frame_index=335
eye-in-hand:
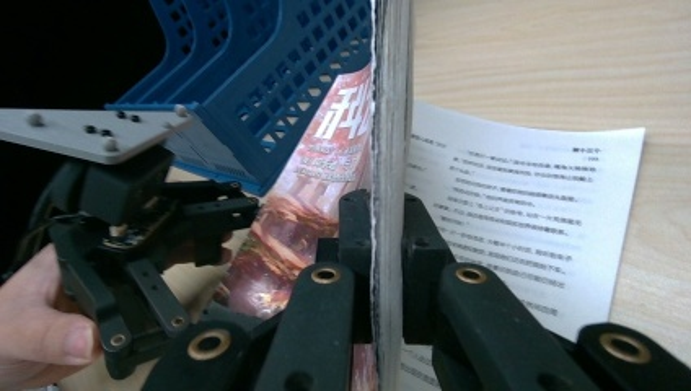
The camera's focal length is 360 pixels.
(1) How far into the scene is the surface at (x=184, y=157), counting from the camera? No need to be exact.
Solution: 39 centimeters
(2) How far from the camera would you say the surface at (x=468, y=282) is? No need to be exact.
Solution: 7 centimeters
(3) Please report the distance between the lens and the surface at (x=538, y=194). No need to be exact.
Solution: 19 centimeters
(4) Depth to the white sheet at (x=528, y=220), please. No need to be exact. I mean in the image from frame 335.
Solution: 18 centimeters
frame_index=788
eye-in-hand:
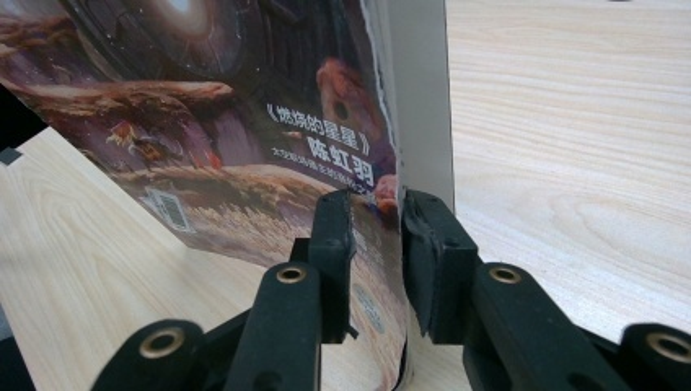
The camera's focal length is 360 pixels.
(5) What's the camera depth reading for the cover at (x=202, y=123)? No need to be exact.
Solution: 13 centimeters
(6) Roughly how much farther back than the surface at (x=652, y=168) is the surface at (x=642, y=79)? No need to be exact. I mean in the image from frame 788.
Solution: 5 centimeters
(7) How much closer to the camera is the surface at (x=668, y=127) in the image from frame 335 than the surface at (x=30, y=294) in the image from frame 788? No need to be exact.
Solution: 8 centimeters
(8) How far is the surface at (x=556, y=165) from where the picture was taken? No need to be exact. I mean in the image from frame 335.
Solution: 19 centimeters
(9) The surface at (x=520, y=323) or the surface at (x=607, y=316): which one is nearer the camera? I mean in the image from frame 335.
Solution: The surface at (x=520, y=323)
